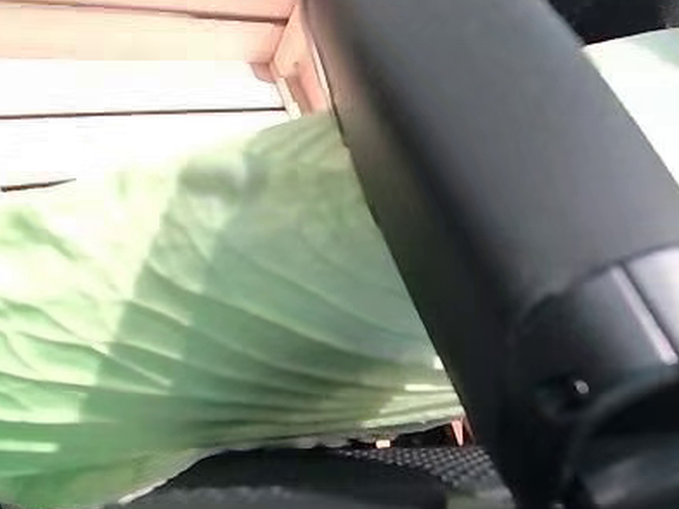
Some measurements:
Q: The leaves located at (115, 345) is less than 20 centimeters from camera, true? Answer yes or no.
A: yes
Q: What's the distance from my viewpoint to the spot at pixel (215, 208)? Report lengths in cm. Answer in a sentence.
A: Measured from the camera, the spot at pixel (215, 208) is 10.4 centimeters away.
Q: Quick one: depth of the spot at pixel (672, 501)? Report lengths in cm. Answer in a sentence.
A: The range from the camera to the spot at pixel (672, 501) is 4.8 centimeters.
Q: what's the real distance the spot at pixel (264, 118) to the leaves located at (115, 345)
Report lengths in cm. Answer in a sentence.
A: As the crow flies, the spot at pixel (264, 118) to the leaves located at (115, 345) is 57.1 centimeters.
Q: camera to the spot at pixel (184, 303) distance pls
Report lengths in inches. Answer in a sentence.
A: The camera sees the spot at pixel (184, 303) at a depth of 4.0 inches.
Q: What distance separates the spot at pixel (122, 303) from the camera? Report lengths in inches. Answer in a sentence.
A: The estimated depth of the spot at pixel (122, 303) from the camera is 4.0 inches.
